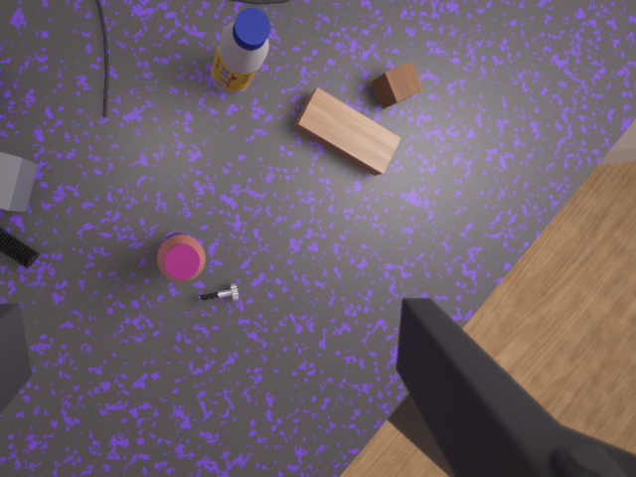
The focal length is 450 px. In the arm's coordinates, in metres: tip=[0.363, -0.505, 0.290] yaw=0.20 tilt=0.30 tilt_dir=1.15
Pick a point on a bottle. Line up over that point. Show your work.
Bottle: pixel (180, 257)
Where the gripper would land: (180, 255)
Error right in the image ~ 0.000 m
Error up in the image ~ -0.002 m
Image right, in the arm's axes = (cos(yaw), sin(yaw)) = (cos(0.20), sin(0.20)) = (0.980, 0.199)
Image up, in the arm's axes = (-sin(yaw), cos(yaw)) = (-0.199, 0.980)
Move = error right * image right + error up * image up = 0.000 * (0.980, 0.199) + (-0.002) * (-0.199, 0.980) = (0.000, -0.002) m
New position = tip + move = (0.363, -0.505) + (0.000, -0.002) = (0.363, -0.507) m
Distance to move = sqrt(0.000**2 + (-0.002)**2) = 0.002 m
Lined up before the move (within 0.02 m)? 0.002 < 0.02, so yes
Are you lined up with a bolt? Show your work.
Bolt: pixel (222, 293)
Where the gripper would land: (180, 255)
Error right in the image ~ 0.046 m
Error up in the image ~ -0.050 m
Image right, in the arm's axes = (cos(yaw), sin(yaw)) = (cos(0.20), sin(0.20)) = (0.980, 0.199)
Image up, in the arm's axes = (-sin(yaw), cos(yaw)) = (-0.199, 0.980)
Move = error right * image right + error up * image up = 0.046 * (0.980, 0.199) + (-0.050) * (-0.199, 0.980) = (0.055, -0.040) m
New position = tip + move = (0.363, -0.505) + (0.055, -0.040) = (0.418, -0.545) m
Distance to move = sqrt(0.055**2 + (-0.040)**2) = 0.068 m
Lined up (within 0.02 m)? 0.068 >= 0.02, so no
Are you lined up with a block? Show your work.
Block: pixel (3, 181)
Where the gripper would land: (180, 255)
Error right in the image ~ -0.156 m
Error up in the image ~ 0.067 m
Image right, in the arm's axes = (cos(yaw), sin(yaw)) = (cos(0.20), sin(0.20)) = (0.980, 0.199)
Image up, in the arm's axes = (-sin(yaw), cos(yaw)) = (-0.199, 0.980)
Move = error right * image right + error up * image up = -0.156 * (0.980, 0.199) + 0.067 * (-0.199, 0.980) = (-0.166, 0.035) m
New position = tip + move = (0.363, -0.505) + (-0.166, 0.035) = (0.197, -0.470) m
Distance to move = sqrt((-0.166)**2 + 0.035**2) = 0.170 m
Lined up (within 0.02 m)? 0.170 >= 0.02, so no
